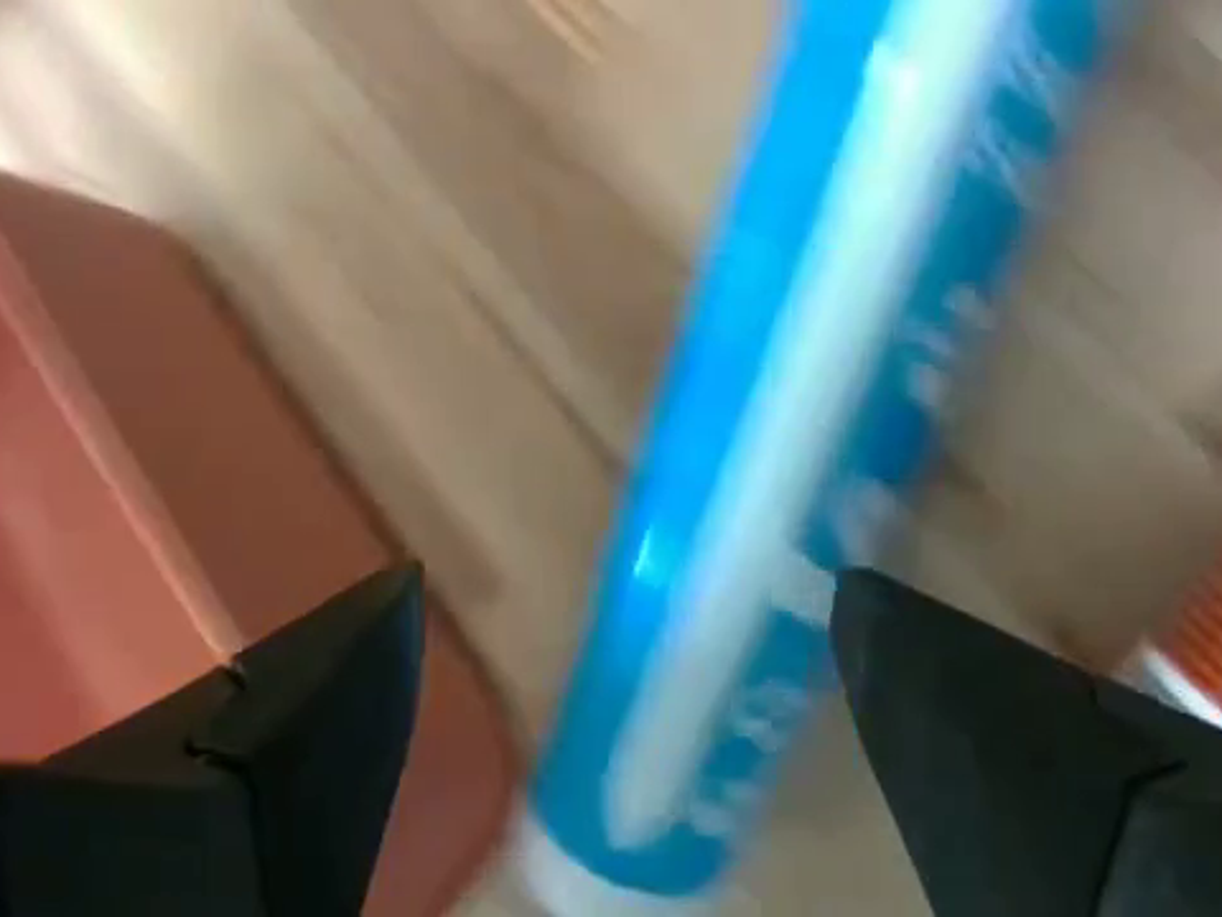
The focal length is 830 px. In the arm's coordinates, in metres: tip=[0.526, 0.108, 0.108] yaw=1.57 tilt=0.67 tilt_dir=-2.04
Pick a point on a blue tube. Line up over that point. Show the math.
Blue tube: pixel (927, 85)
Going straight down, the gripper lands at: (756, 570)
Gap right in the picture ≈ 0.027 m
Gap up in the picture ≈ 0.073 m
Picture right, in the arm's axes = (cos(yaw), sin(yaw)) = (cos(1.57), sin(1.57)) = (0.001, 1.000)
Picture up, in the arm's axes = (-sin(yaw), cos(yaw)) = (-1.000, 0.001)
Move = gap right × picture right + gap up × picture up = 0.027 × (0.001, 1.000) + 0.073 × (-1.000, 0.001) = (-0.073, 0.027) m
New position = tip + move = (0.526, 0.108) + (-0.073, 0.027) = (0.453, 0.135) m
Distance to move = √((-0.073)² + 0.027²) = 0.078 m
Already lined up (within 0.02 m)? 0.078 ≥ 0.02, so no
